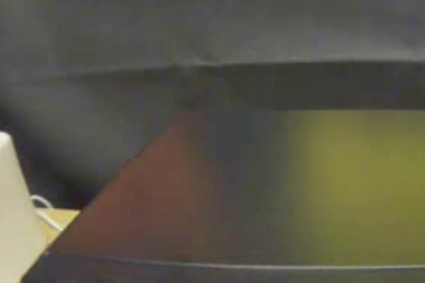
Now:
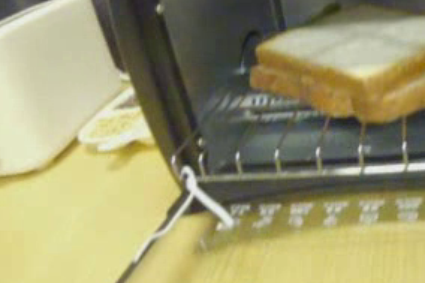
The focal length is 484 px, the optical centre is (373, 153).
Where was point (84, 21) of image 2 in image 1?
[8, 176]
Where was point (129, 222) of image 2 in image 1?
out of view
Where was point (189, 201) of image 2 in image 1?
out of view
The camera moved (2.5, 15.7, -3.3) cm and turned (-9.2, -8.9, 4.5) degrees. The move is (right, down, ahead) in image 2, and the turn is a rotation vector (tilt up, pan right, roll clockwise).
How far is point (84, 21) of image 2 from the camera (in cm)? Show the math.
Match in image 1: (8, 176)
Lens distortion: too large to triangulate
Estimated depth ~ 45.2 cm
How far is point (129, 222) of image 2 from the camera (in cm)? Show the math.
Match in image 1: out of view, so can't triangulate
Estimated depth ~ 30.9 cm
